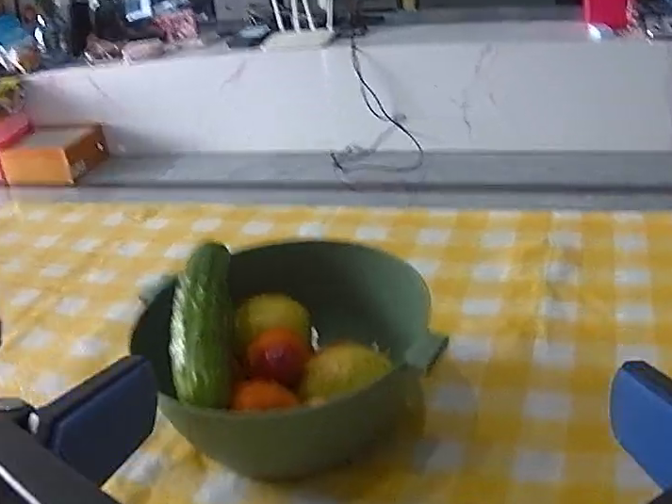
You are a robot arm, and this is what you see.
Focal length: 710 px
How wide must the gripper open to fit around the cucumber, in mm? Leave out the unit.
=> 39
Can you tell how far the cucumber is from the camera, in mm? Leave out the unit.
=> 401
Tell me how far into the scene the green bowl sits, measured from the camera. (Unit: mm) Leave out the unit.
=> 516
